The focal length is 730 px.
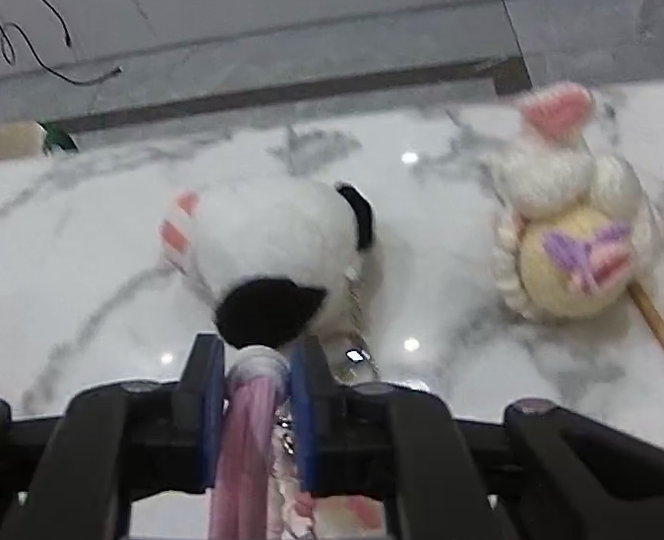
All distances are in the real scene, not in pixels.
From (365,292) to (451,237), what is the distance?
58mm

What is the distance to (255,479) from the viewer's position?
0.116 m

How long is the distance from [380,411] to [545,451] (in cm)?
2.6

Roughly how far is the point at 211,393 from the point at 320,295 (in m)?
0.225

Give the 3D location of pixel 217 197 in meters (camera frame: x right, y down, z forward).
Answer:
(-0.056, -0.035, 0.356)

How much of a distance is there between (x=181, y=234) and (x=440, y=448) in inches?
11.98

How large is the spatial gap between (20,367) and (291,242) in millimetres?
186

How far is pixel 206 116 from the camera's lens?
4.025 ft

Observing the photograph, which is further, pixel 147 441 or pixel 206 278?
pixel 206 278

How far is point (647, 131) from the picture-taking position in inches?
16.89

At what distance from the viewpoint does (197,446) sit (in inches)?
3.61

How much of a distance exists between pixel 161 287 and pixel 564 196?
0.754 ft

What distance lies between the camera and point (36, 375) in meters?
0.389

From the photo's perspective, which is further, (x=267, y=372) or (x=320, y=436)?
(x=267, y=372)

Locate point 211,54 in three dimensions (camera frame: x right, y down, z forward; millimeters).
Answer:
(-227, -410, 1354)

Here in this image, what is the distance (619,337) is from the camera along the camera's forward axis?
341 mm

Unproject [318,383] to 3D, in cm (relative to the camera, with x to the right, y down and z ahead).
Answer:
(-0.2, 1.7, 10.9)

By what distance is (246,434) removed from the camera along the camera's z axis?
0.389ft

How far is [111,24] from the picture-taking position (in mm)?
1364

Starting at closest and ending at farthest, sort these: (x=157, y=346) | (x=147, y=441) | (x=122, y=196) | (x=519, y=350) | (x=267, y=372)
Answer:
(x=147, y=441), (x=267, y=372), (x=519, y=350), (x=157, y=346), (x=122, y=196)

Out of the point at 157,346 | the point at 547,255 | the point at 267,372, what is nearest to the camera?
the point at 267,372

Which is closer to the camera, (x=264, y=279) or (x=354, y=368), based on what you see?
(x=264, y=279)

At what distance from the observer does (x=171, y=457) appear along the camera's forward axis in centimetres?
9.1
